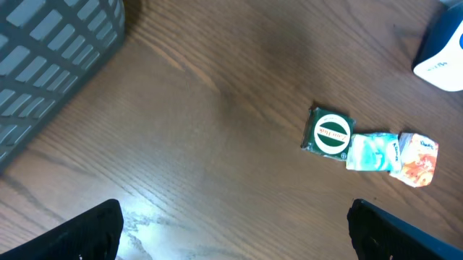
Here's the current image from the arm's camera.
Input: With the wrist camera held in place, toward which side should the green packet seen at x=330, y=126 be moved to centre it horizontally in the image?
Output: left
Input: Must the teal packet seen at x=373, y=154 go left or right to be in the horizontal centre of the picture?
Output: left
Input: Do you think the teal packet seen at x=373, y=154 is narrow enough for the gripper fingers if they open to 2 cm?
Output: no
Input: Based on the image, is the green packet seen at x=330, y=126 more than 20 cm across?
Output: no
